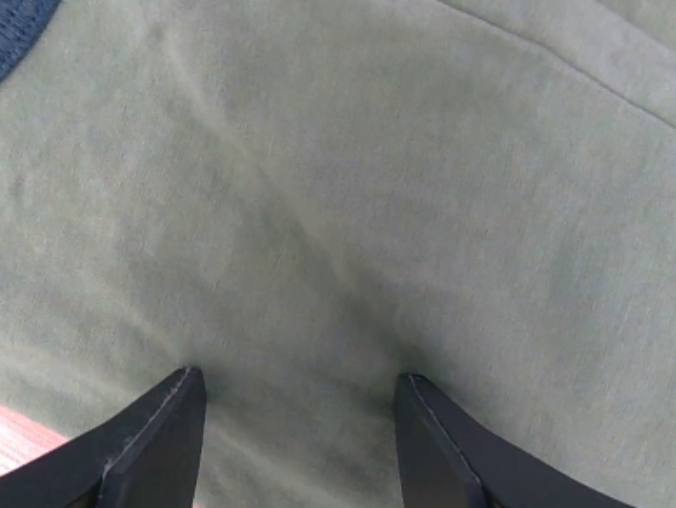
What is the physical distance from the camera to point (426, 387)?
5.31 inches

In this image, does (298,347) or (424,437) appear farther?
(298,347)

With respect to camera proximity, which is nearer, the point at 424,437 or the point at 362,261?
the point at 424,437

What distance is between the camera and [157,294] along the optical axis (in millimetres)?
146

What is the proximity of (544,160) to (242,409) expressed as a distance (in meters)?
0.084

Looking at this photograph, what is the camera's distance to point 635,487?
151mm

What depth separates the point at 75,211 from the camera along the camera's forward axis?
0.146m

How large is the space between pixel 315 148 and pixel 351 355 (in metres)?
0.045

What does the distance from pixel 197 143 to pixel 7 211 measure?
4.4cm

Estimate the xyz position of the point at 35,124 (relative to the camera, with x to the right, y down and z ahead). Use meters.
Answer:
(-0.065, -0.028, 0.146)

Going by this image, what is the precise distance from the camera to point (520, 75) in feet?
0.478

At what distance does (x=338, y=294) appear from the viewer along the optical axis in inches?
5.82

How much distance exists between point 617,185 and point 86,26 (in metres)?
0.117

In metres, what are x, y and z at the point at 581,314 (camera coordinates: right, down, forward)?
(0.052, 0.013, 0.148)

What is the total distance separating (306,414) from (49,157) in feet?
0.260

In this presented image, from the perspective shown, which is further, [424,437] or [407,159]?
[407,159]

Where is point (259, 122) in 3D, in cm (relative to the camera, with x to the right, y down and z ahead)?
(-1.7, -2.7, 14.5)

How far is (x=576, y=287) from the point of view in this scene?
148 millimetres

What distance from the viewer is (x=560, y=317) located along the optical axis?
148mm

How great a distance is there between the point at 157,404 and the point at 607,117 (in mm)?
108

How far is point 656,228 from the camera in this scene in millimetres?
148
